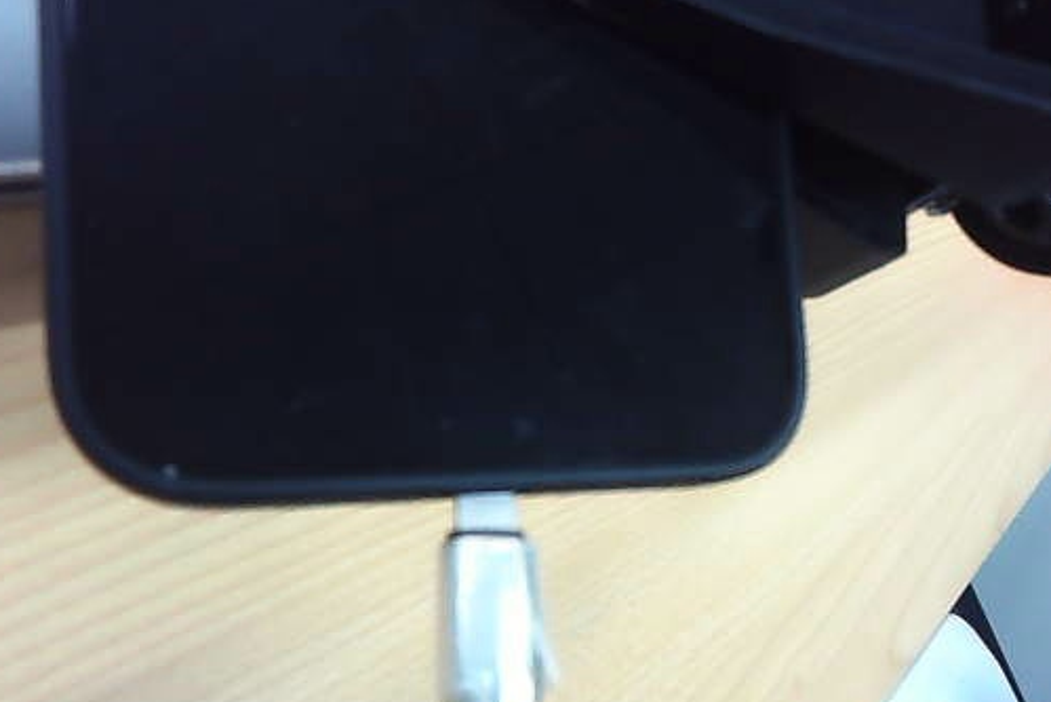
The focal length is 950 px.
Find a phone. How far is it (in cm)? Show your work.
Position in the image: (397, 232)
Edges: (48, 232), (794, 221)
Apparent size = √((794 - 48)² + (232 - 221)²) = 746 px
Real size ≈ 7.1 cm
Distance from the camera = focal length · real size / apparent size = 950 · 7.1 / 746 = 9.0 cm
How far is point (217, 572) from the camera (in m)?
0.170
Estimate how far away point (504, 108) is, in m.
0.090
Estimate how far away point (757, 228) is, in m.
0.102
